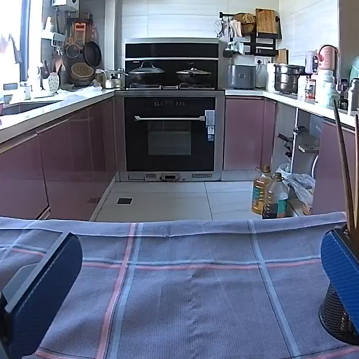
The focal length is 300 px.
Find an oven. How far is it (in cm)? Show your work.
Position in the image: (170, 132)
Opposite edges: (123, 135), (222, 135)
Span in the image = 222 − 123 = 99 px
True span ≈ 84.1 cm
Depth = focal length × true span / span in the image = 300 × 84.1 / 99 = 254.8 cm
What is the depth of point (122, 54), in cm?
281.0
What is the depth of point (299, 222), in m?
0.436
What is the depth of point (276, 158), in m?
2.261
